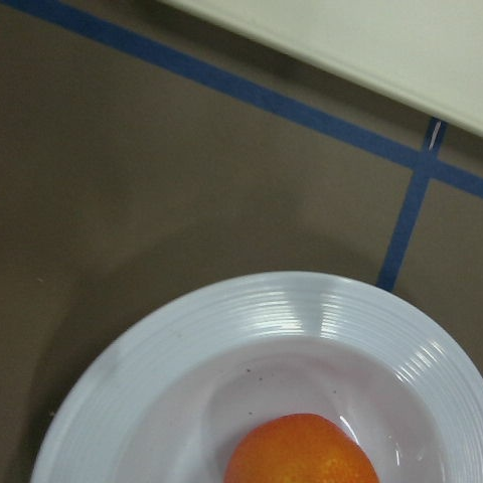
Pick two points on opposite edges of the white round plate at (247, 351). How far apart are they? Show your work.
True span ≈ 17.2 cm
Edge pixels: (81, 377), (481, 377)
Span in pixels = 481 − 81 = 400 px
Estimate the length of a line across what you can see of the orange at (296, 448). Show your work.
True span ≈ 5.4 cm
Edge pixels: (236, 448), (360, 448)
Span in pixels = 360 − 236 = 124 px
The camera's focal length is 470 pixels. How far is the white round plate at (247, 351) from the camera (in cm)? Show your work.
Distance = focal length × true span / span in pixels = 470 × 17.2 / 400 = 20.2 cm
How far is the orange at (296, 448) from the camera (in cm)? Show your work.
Distance = focal length × true span / span in pixels = 470 × 5.4 / 124 = 20.5 cm
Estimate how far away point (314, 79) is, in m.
0.228
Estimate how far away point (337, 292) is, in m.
0.199
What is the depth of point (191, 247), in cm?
22.2
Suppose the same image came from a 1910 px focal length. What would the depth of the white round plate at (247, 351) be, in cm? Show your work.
Distance = focal length × true span / span in pixels = 1910 × 17.2 / 400 = 82.1 cm
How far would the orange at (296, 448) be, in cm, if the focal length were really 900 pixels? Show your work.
Distance = focal length × true span / span in pixels = 900 × 5.4 / 124 = 39.2 cm
